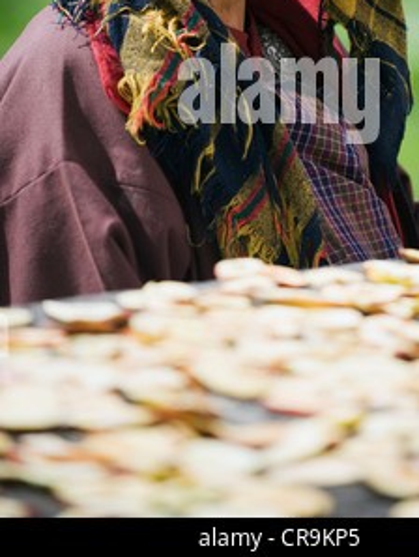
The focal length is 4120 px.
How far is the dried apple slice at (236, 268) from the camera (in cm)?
315.8
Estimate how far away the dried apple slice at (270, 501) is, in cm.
264.8
